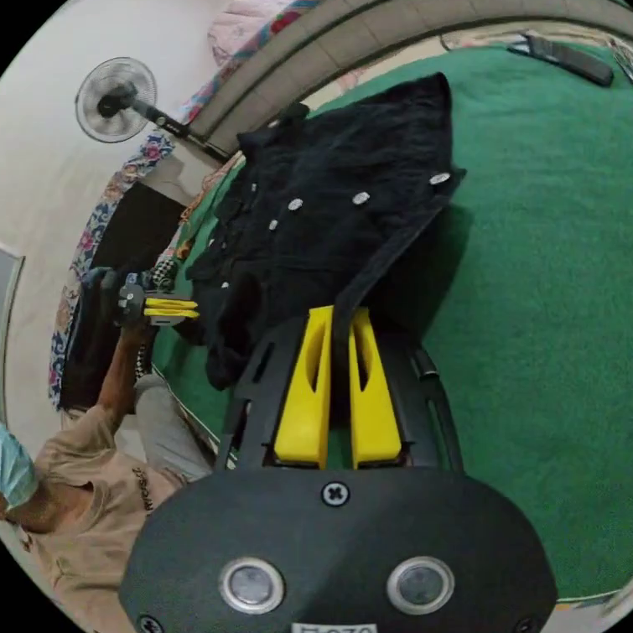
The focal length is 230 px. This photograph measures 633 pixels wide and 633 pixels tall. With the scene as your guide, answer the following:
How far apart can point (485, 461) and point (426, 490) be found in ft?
0.467

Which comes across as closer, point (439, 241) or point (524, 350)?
point (524, 350)

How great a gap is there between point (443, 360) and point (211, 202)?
0.943 m

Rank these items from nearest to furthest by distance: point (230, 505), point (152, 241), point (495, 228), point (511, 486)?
point (230, 505)
point (511, 486)
point (495, 228)
point (152, 241)

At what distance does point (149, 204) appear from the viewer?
1179 mm

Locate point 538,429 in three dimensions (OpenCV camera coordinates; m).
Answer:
(0.151, 0.080, 0.104)

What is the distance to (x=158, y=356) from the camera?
737 mm

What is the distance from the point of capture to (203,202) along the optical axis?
937 millimetres

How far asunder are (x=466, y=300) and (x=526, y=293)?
0.050 meters

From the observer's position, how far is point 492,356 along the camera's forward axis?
0.142m

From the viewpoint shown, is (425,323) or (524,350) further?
(425,323)

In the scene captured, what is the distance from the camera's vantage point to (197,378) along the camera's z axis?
450mm

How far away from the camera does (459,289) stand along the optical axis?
171 mm

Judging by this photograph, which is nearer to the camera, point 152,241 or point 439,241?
point 439,241

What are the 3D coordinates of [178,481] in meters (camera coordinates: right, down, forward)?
(-0.350, 0.398, 0.443)

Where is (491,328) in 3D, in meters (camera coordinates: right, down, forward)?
(0.132, 0.009, 0.147)

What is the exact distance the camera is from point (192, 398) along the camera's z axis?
0.451 m

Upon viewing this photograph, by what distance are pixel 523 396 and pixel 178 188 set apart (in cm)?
187.5

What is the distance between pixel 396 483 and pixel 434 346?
153 millimetres

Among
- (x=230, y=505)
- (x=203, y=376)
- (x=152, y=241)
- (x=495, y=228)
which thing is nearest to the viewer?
(x=230, y=505)

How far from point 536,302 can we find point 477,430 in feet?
0.351

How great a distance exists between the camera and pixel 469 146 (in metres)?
0.187

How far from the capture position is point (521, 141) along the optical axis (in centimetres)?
14.5
